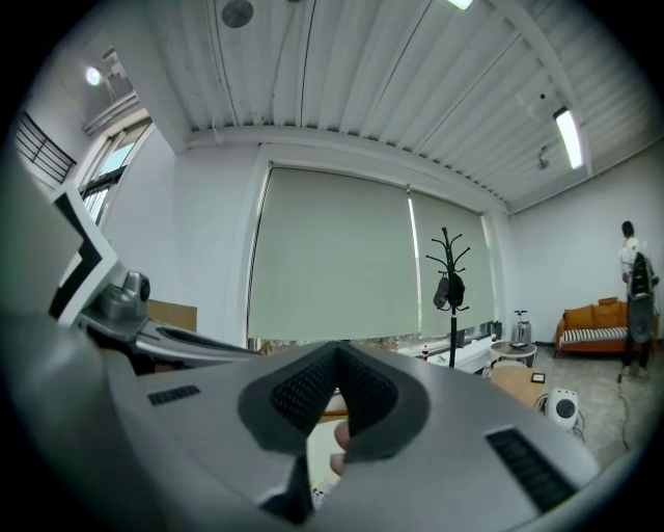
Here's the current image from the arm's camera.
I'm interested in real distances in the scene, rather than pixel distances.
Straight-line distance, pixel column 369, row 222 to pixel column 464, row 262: 1.57 m.
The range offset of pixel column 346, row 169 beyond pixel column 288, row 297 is 0.33 m.
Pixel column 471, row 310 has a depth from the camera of 1.82 m.
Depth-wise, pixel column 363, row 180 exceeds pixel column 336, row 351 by 1.68 m.
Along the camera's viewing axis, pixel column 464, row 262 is 1.93 m out.
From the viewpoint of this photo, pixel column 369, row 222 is 1.67 m away.
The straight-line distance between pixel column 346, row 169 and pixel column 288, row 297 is 1.55 m.
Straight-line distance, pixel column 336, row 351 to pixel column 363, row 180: 2.03 m.
